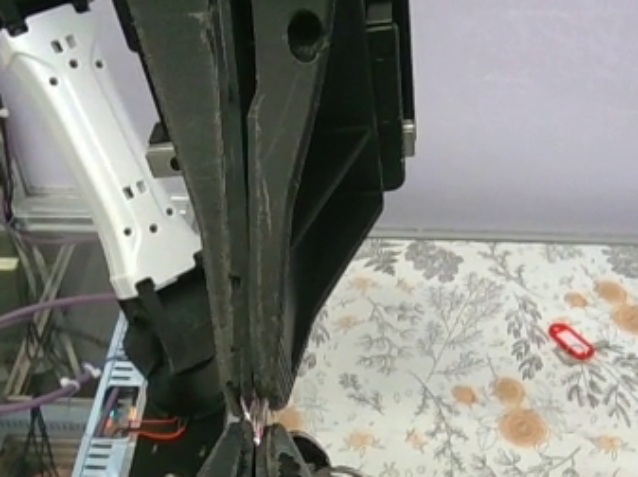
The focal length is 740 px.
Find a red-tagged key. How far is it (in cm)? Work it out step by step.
Pixel: (565, 335)
Opposite edges: (551, 326), (590, 356)
Apparent size = √((590 − 551)² + (356 − 326)²) = 49 px
Actual size ≈ 4.4 cm
Depth = focal length × actual size ÷ apparent size = 740 × 4.4 ÷ 49 = 66.4 cm
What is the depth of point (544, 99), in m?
0.74
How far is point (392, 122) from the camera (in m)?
0.20
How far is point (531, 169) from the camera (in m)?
0.80
